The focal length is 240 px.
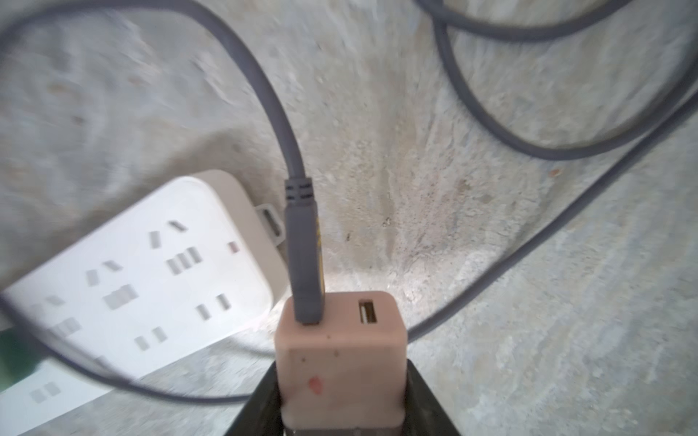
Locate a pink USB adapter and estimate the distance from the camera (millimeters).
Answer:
(342, 339), 72 millimeters

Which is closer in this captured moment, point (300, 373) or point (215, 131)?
point (300, 373)

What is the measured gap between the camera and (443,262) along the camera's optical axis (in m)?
0.140

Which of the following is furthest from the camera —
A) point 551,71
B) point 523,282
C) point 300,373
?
point 523,282

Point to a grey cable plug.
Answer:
[301, 245]

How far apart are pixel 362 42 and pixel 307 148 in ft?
0.176

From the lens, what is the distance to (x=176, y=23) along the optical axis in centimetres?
12.1

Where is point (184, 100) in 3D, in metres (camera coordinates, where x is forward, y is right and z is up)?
(0.130, -0.081, 0.065)

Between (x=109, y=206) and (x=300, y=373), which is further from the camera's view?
(x=109, y=206)

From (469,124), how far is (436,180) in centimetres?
2.9

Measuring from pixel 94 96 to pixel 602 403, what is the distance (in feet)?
1.132

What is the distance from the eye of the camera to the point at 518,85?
117 mm

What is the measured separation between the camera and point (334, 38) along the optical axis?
0.118 metres

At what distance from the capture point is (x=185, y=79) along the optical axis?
0.127m

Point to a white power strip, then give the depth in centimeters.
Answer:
(132, 283), 12.5 centimeters

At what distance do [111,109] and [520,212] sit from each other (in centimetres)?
22.8

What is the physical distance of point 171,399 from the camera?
0.180m

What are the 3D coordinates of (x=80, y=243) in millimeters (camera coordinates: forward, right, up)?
(123, -130, -6)

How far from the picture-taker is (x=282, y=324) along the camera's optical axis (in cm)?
7.6

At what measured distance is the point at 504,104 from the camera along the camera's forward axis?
0.119 metres
